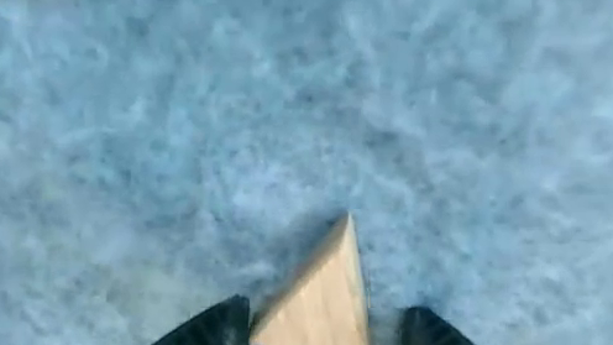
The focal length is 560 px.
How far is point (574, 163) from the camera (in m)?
0.086
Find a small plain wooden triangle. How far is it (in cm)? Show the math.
Pixel: (325, 313)
Edges: (251, 328), (366, 312)
Size in the image = sqrt((366 - 251)^2 + (328 - 312)^2) = 116 px
Real size: about 2.4 cm
Depth = focal length * real size / size in the image = 560 * 2.4 / 116 = 11.6 cm
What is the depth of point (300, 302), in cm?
10.5
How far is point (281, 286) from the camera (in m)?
0.109
